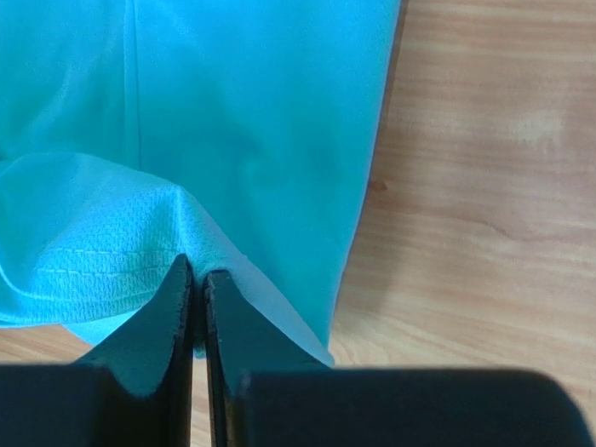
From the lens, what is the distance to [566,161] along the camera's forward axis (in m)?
0.234

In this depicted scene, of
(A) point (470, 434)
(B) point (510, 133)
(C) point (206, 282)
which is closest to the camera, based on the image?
(A) point (470, 434)

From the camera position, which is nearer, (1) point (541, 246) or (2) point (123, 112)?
(1) point (541, 246)

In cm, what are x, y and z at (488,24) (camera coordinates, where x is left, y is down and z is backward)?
(-7.4, -8.0, -22.9)

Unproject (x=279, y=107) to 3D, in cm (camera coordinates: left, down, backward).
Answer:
(0.9, -5.3, -25.0)

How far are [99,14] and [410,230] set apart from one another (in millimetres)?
186

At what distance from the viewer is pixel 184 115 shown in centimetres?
26.2

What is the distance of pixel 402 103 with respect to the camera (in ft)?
0.797

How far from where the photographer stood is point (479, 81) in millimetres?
234

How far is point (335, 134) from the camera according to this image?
24.7 cm

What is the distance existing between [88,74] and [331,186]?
13.9 cm

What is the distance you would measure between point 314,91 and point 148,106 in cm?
8.4

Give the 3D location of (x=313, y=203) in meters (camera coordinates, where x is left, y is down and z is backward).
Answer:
(-0.006, -0.009, -0.255)

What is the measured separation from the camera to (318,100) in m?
0.245

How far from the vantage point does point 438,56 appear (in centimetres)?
23.5

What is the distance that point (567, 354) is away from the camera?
9.88 inches

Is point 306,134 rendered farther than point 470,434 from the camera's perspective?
Yes

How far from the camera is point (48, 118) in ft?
0.912

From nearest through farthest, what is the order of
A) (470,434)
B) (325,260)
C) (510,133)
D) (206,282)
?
(470,434), (206,282), (510,133), (325,260)

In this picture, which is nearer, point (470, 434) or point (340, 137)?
point (470, 434)

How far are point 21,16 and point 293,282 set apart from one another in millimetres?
201

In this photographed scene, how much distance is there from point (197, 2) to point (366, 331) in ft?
0.570

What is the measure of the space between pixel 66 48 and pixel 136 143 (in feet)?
0.214
